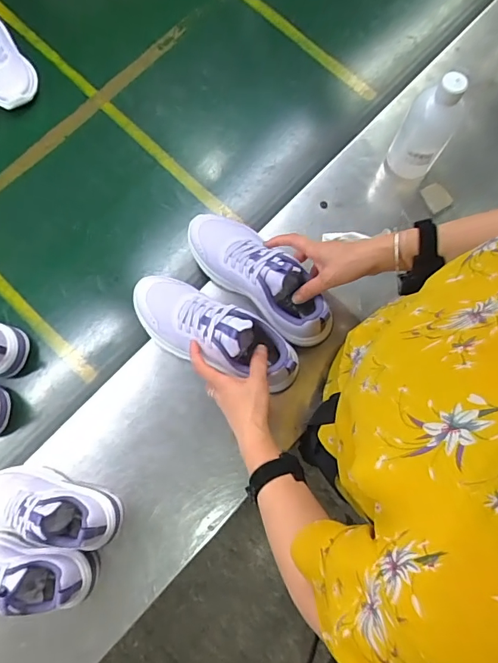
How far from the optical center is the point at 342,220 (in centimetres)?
77.0

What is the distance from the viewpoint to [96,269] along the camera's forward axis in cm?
77.1

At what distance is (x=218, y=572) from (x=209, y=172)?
3.738 ft

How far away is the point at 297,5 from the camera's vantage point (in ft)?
3.170

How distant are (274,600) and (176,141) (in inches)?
50.28

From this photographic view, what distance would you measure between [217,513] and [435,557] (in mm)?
482

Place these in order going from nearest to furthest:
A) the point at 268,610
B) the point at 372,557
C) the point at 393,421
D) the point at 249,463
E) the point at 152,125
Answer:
the point at 372,557
the point at 393,421
the point at 249,463
the point at 152,125
the point at 268,610

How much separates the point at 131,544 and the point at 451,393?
21.46 inches

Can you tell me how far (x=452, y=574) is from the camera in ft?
0.663

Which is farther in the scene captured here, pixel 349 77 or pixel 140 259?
pixel 349 77

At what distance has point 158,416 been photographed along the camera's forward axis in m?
0.673

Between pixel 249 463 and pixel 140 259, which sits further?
pixel 140 259

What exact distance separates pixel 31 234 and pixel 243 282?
39.5 cm

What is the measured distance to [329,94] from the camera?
0.889m

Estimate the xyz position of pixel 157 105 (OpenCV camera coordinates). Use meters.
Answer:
(-0.176, -0.435, 0.869)

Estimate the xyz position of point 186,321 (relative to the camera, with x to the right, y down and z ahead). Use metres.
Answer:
(-0.089, -0.014, 0.636)

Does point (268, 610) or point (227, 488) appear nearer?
point (227, 488)

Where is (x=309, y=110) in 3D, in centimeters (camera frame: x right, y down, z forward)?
(11.7, -42.6, 87.2)

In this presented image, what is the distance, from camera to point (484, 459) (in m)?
0.232

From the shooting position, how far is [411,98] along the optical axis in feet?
2.731

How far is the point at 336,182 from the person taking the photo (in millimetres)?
784

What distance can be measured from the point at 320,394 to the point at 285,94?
1.992ft

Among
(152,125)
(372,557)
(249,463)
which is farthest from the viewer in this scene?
(152,125)
